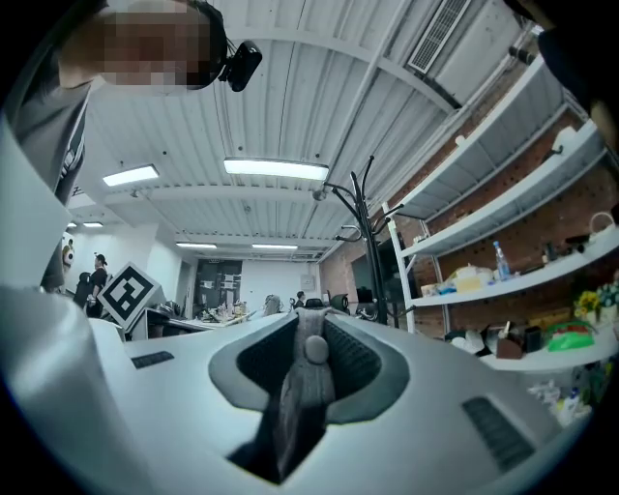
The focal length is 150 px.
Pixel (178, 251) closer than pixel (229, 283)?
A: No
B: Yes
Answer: B
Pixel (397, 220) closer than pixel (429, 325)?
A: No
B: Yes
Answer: A
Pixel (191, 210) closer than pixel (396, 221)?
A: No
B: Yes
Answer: A
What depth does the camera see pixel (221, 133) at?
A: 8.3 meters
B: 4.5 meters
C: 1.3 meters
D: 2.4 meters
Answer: C
